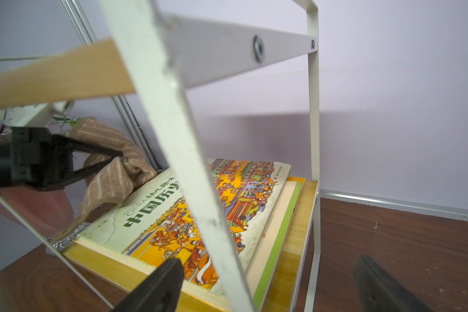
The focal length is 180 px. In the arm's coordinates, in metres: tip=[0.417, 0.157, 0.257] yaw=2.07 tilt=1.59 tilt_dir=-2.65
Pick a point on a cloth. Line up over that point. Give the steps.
Cloth: at (110, 176)
Going straight down, the gripper lands at: (258, 259)
Gap right in the image ≈ -0.223 m
Gap up in the image ≈ 0.160 m
Image right, in the arm's axes = (cos(yaw), sin(yaw)) = (cos(2.07), sin(2.07)) = (-0.479, 0.878)
Image up, in the arm's axes = (-sin(yaw), cos(yaw)) = (-0.878, -0.479)
Move = gap right × image right + gap up × image up = -0.223 × (-0.479, 0.878) + 0.160 × (-0.878, -0.479) = (-0.034, -0.272) m
Target = tip + move = (0.417, 0.157) + (-0.034, -0.272) = (0.383, -0.115) m
Distance to move = √((-0.034)² + (-0.272)²) = 0.274 m
Lined up before moving (within 0.02 m)? 0.274 ≥ 0.02, so no
